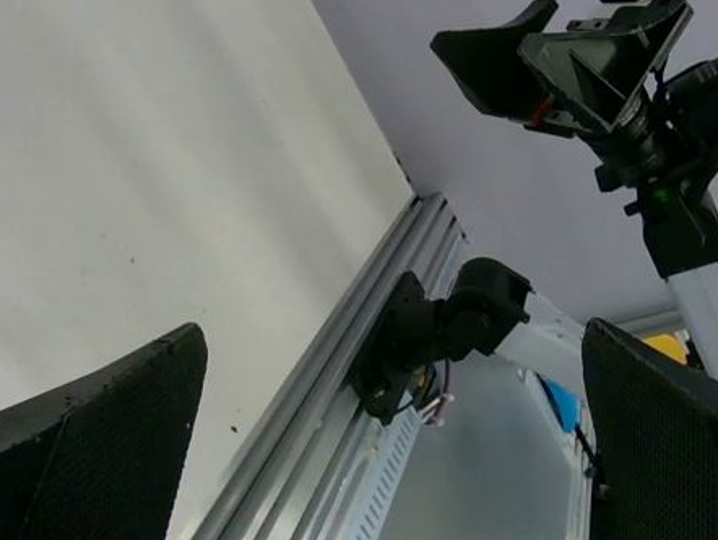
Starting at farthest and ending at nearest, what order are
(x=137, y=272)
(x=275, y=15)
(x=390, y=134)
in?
(x=390, y=134) → (x=275, y=15) → (x=137, y=272)

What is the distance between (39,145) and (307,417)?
291 millimetres

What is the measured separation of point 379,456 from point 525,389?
43.6 centimetres

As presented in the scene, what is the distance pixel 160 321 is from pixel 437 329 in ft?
0.92

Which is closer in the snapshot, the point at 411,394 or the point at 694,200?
the point at 694,200

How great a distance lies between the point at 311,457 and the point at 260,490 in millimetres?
62

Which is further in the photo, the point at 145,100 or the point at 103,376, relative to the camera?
the point at 145,100

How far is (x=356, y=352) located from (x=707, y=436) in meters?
0.54

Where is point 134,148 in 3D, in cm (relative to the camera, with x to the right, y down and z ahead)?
(-16.5, -8.9, 47.4)

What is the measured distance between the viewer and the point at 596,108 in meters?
0.39

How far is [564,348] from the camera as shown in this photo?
59.3 centimetres

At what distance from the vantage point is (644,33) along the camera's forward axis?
380 mm

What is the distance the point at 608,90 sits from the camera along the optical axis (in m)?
0.39

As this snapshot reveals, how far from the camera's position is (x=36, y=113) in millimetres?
415

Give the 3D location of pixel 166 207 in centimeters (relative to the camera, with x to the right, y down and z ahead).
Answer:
(-14.4, -4.7, 48.3)

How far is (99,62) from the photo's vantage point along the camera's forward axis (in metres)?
0.47

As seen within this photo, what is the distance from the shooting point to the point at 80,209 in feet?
1.38

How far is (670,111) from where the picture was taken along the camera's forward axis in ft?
1.49

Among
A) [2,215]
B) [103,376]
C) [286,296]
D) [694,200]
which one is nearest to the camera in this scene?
[103,376]

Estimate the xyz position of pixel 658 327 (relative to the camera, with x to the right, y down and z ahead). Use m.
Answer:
(0.440, 0.085, 0.909)

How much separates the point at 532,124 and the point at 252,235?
9.89 inches

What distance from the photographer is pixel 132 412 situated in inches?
4.37
